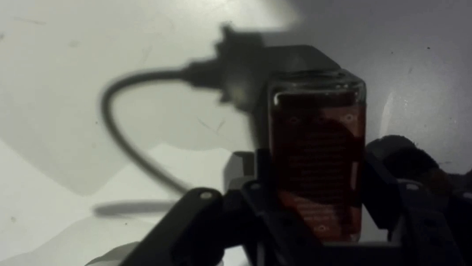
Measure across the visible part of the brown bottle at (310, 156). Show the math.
True span ≈ 4.0 cm
Opposite edges: (272, 156), (363, 156)
Apparent span = 363 − 272 = 91 px
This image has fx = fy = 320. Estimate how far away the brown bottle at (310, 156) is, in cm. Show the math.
Distance from the camera = focal length × true span / apparent span = 320 × 4.0 / 91 = 14.1 cm
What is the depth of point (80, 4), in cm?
17.0
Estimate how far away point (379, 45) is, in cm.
16.9
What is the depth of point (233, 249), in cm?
21.6
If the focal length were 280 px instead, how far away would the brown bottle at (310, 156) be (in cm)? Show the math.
Distance from the camera = focal length × true span / apparent span = 280 × 4.0 / 91 = 12.3 cm
